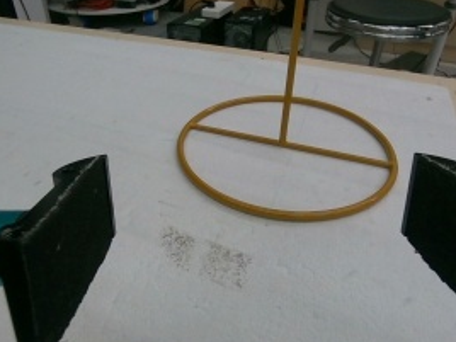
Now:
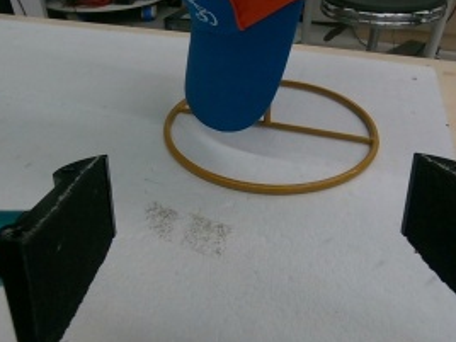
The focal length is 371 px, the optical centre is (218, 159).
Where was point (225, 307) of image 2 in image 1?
out of view
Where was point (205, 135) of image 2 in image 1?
[219, 154]
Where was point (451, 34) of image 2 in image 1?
[452, 47]
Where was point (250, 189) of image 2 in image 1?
[269, 215]
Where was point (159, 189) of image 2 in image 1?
[174, 213]
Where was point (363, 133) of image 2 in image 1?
[381, 157]
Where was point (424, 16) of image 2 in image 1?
[429, 30]
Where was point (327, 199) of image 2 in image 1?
[348, 228]
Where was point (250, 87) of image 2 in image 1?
moved
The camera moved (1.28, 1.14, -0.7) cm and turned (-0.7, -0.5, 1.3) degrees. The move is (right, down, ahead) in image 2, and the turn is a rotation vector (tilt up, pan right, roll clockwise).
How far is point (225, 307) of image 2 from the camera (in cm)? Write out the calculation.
Same point in image 1: out of view, so can't triangulate
Depth by eye ≈ 16.1 cm
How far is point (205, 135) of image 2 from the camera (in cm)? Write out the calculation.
Same point in image 1: (219, 154)
Lens distortion: small
Without the rotation = (219, 154) rotated by (0.7, 0.5, -1.3) degrees = (222, 149)
Disparity in x = 222 − 205 = 17 px
Pixels from centre = 222 − 218 = 4 px
Depth = (focal length × move right − pixels from centre × move ahead) ÷ disparity = (371 × 1.28 − 4 × (-0.7)) ÷ 17 = (474.88 − (-2.8)) ÷ 17 = 477.68 ÷ 17 = 28.1 cm
